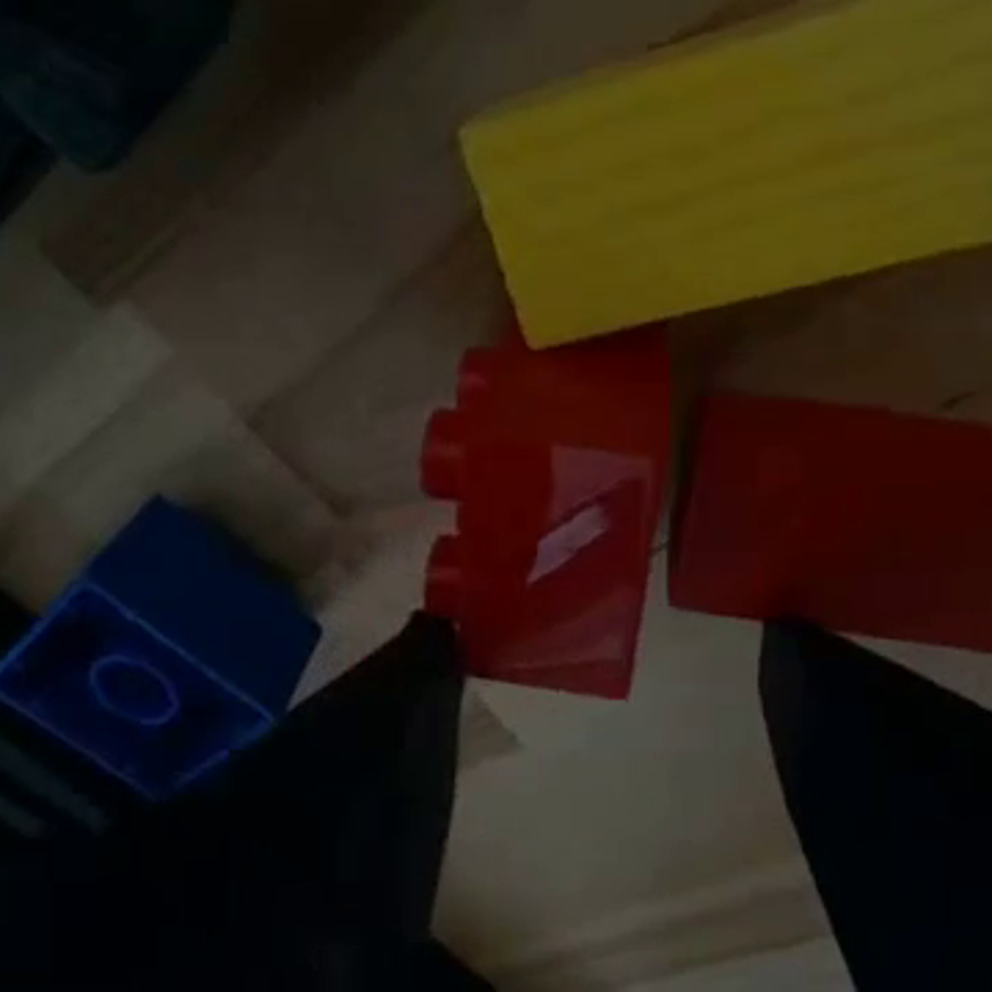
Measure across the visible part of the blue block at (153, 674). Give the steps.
True span ≈ 3.7 cm
Opposite edges: (84, 751), (257, 562)
Apparent span = √((257 − 84)² + (751 − 562)²) = 256 px
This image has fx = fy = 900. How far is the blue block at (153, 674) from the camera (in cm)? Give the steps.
Depth = focal length × true span / apparent span = 900 × 3.7 / 256 = 13.0 cm
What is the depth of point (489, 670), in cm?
10.2
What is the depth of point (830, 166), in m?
0.079
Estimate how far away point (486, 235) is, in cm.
10.3
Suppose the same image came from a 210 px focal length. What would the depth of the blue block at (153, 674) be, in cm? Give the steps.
Depth = focal length × true span / apparent span = 210 × 3.7 / 256 = 3.0 cm
